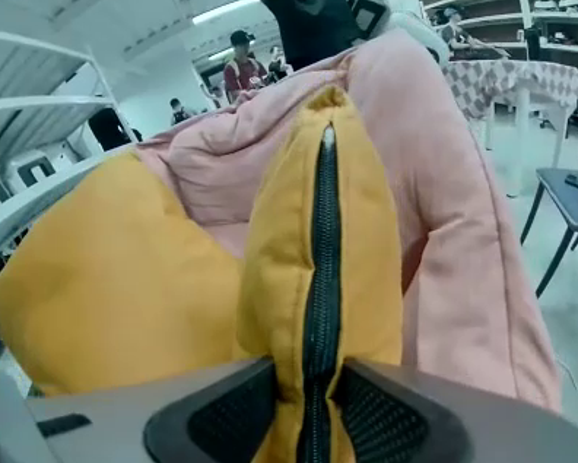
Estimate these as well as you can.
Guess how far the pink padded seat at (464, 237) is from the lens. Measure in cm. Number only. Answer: 17.4
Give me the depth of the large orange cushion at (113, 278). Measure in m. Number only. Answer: 0.242
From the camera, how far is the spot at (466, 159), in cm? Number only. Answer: 18.0
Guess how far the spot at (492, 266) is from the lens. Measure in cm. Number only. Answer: 15.1
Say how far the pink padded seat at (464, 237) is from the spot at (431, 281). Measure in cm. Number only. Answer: 5.6
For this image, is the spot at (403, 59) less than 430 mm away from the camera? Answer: yes
